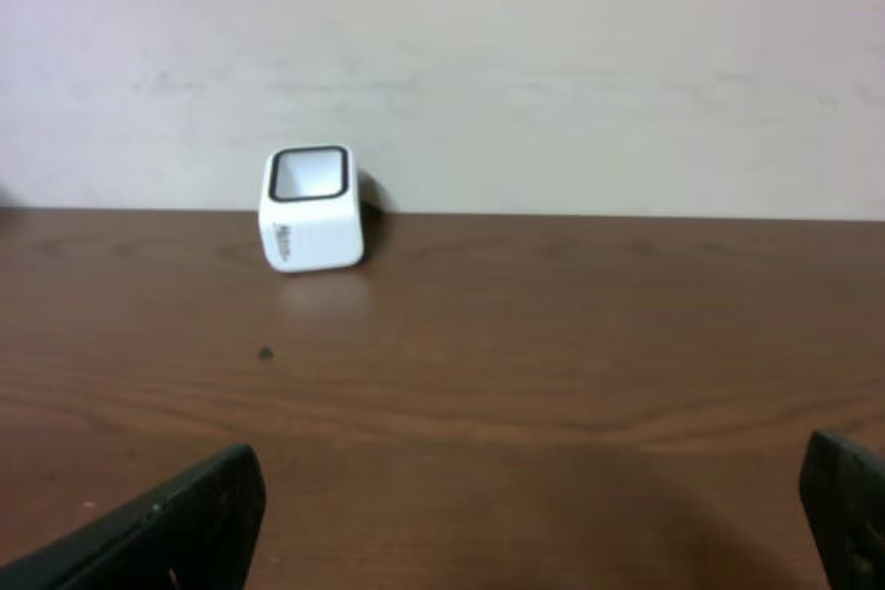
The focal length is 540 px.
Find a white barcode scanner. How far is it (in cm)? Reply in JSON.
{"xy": [307, 204], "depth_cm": 47.1}
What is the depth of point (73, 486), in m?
0.293
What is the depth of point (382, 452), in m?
0.313
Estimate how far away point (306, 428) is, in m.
0.330
